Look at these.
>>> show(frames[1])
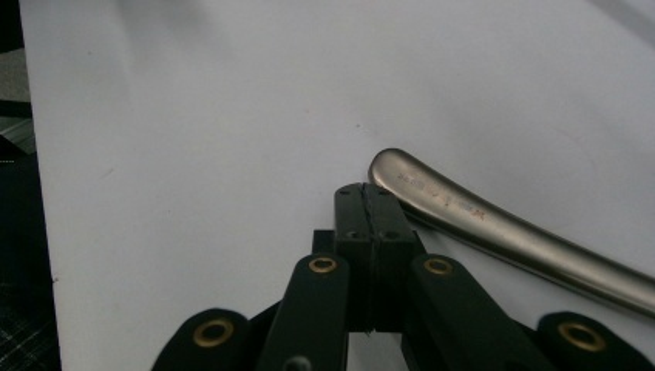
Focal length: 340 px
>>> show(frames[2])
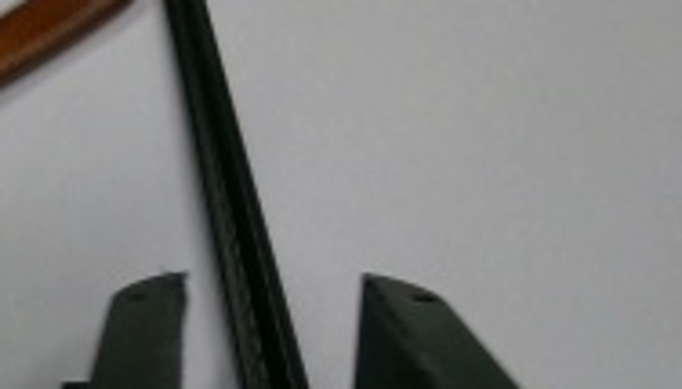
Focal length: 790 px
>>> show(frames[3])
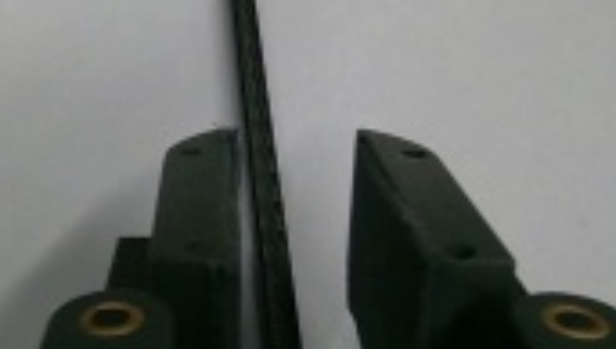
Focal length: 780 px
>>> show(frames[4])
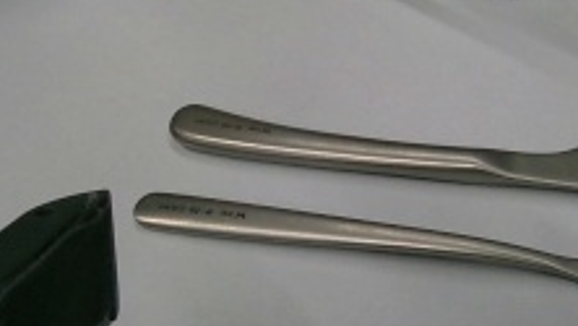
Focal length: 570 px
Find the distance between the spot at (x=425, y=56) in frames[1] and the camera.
Close to 13.0 centimetres.

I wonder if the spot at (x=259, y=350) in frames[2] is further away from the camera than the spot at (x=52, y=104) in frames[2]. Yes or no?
no

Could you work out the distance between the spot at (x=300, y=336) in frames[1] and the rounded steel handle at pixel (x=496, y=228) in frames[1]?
Just about 7.3 centimetres.

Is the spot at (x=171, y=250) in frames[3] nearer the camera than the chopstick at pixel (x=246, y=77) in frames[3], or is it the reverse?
The closer one is the spot at (x=171, y=250) in frames[3].

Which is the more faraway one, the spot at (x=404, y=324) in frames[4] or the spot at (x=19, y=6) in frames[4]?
Farther: the spot at (x=19, y=6) in frames[4]

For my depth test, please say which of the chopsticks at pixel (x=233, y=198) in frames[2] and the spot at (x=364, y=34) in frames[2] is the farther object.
The spot at (x=364, y=34) in frames[2], it's more distant.

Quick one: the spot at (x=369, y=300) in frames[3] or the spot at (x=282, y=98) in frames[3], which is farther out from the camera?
Looks like the spot at (x=282, y=98) in frames[3].

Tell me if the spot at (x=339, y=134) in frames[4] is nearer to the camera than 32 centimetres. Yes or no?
yes

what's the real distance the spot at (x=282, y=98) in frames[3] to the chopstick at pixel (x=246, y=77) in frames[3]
About 0.7 centimetres apart.

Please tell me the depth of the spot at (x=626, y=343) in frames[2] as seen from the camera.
Approximately 16.1 centimetres.

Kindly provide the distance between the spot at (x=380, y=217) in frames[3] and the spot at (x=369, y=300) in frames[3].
They're about 1.0 centimetres apart.

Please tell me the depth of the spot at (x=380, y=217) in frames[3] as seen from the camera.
The depth is 8.8 centimetres.

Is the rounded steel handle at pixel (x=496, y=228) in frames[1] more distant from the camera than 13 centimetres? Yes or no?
no

